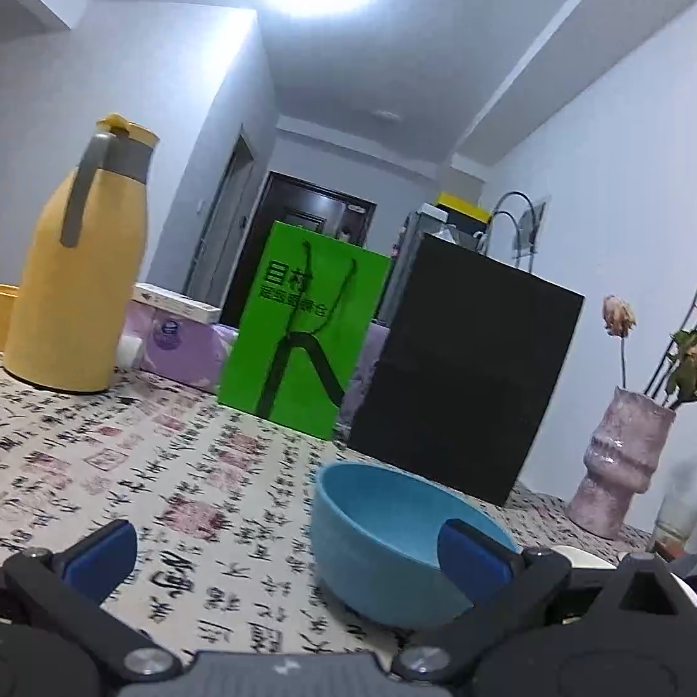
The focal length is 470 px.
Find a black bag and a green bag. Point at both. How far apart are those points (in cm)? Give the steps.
Black bag: at (471, 361), depth ~ 64.0 cm
Green bag: at (313, 299), depth ~ 66.3 cm
Gap across the image ~ 24.4 cm
Depth gap = 66.3 - 64.0 = 2.3 cm
Total distance = sqrt(gap across the image**2 + depth gap**2) = sqrt(24.4**2 + 2.3**2) = 24.5 cm
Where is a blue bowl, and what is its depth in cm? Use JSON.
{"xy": [376, 518], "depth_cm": 37.5}
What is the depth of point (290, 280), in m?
0.66
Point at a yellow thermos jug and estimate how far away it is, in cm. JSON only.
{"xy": [88, 244], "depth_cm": 46.3}
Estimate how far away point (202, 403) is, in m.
0.67
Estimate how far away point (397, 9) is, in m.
2.03
